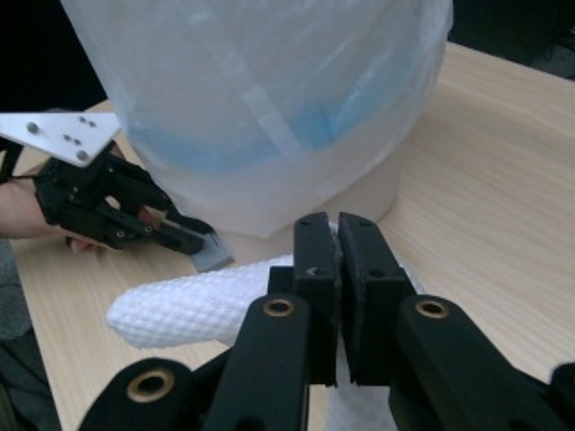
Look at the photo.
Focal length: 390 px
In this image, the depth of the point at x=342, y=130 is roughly 8 inches.
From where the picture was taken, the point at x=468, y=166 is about 15 inches away.
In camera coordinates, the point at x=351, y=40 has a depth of 7 inches.
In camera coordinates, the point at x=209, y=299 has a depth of 4 inches.
